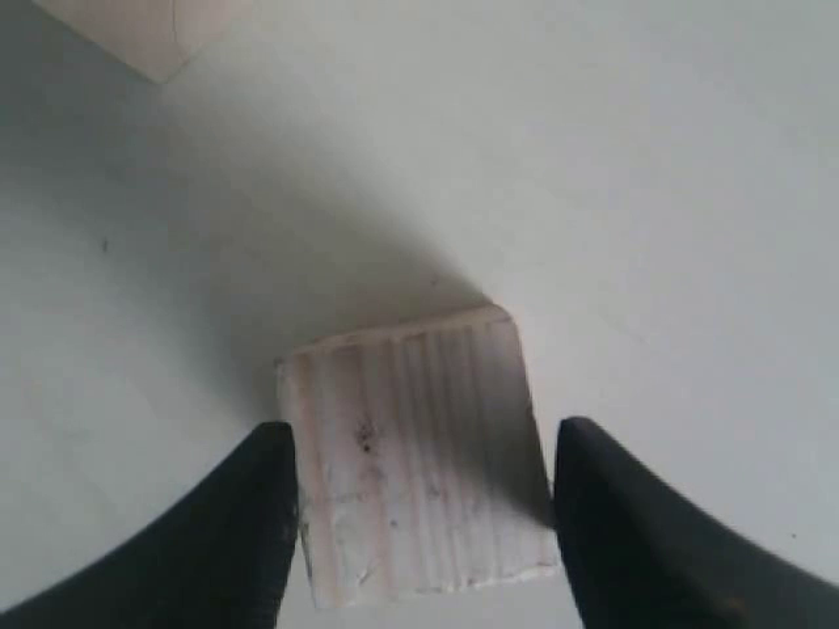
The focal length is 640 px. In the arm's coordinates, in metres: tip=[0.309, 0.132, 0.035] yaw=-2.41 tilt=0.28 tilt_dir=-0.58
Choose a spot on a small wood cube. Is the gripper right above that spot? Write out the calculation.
Small wood cube: at (412, 460)
Spot straight below the gripper: (427, 458)
Offset right in the image ≈ -0.003 m
Offset up in the image ≈ -0.001 m
Image right, in the arm's axes = (cos(yaw), sin(yaw)) = (cos(-2.41), sin(-2.41)) = (-0.744, -0.668)
Image up, in the arm's axes = (-sin(yaw), cos(yaw)) = (0.668, -0.744)
Move = offset right × image right + offset up × image up = -0.003 × (-0.744, -0.668) + (-0.001) × (0.668, -0.744) = (0.002, 0.003) m
New position = tip + move = (0.309, 0.132) + (0.002, 0.003) = (0.311, 0.135) m
Distance to move = √(0.002² + 0.003²) = 0.004 m
Lined up (within 0.02 m)? 0.004 < 0.02, so yes
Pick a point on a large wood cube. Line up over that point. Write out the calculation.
Large wood cube: at (146, 26)
Spot straight below the gripper: (427, 458)
Offset right in the image ≈ -0.069 m
Offset up in the image ≈ 0.090 m
Image right, in the arm's axes = (cos(yaw), sin(yaw)) = (cos(-2.41), sin(-2.41)) = (-0.744, -0.668)
Image up, in the arm's axes = (-sin(yaw), cos(yaw)) = (0.668, -0.744)
Move = offset right × image right + offset up × image up = -0.069 × (-0.744, -0.668) + 0.090 × (0.668, -0.744) = (0.111, -0.021) m
New position = tip + move = (0.309, 0.132) + (0.111, -0.021) = (0.420, 0.111) m
Distance to move = √(0.111² + (-0.021)²) = 0.113 m
Lined up before the move (within 0.02 m)? 0.113 ≥ 0.02, so no
